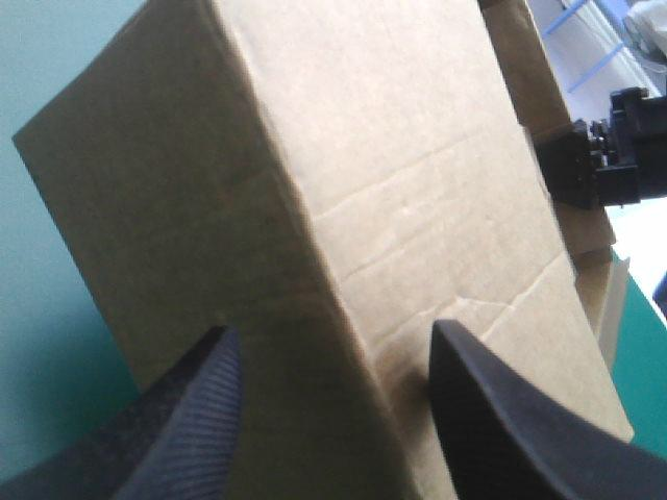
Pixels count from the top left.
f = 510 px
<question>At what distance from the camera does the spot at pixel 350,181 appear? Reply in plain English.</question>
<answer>About 125 mm.</answer>
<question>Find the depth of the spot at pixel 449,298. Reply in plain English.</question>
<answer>The depth is 144 mm.</answer>
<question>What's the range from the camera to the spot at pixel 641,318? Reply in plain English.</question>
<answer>About 673 mm.</answer>
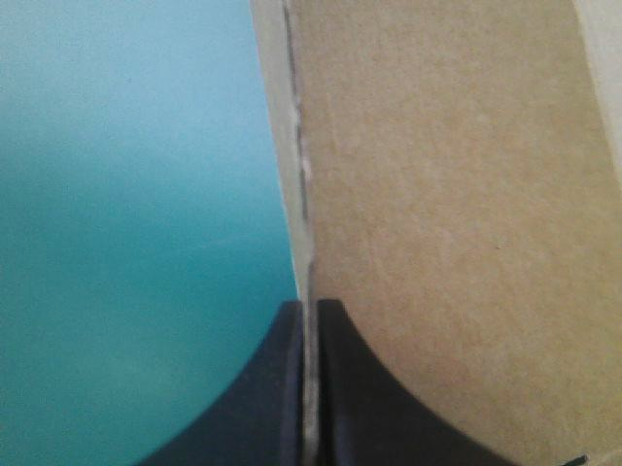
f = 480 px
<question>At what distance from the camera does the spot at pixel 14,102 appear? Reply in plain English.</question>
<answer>About 314 mm.</answer>
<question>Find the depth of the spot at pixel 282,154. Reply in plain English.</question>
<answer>The depth is 278 mm.</answer>
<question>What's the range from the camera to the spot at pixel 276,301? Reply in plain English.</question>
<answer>About 276 mm.</answer>
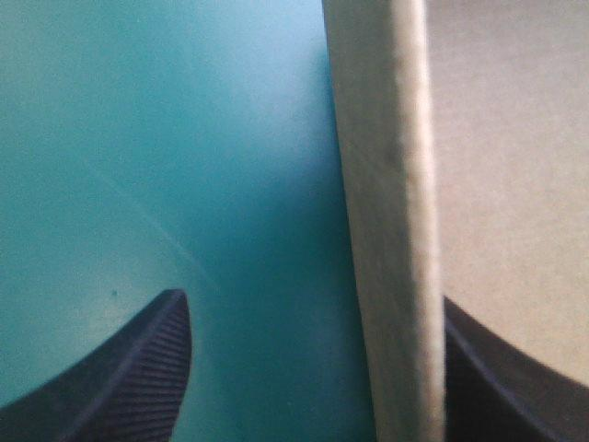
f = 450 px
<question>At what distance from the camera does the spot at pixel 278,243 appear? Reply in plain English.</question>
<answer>About 198 mm.</answer>
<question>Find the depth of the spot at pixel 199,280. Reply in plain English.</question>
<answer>The depth is 200 mm.</answer>
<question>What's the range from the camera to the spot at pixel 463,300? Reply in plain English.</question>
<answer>About 166 mm.</answer>
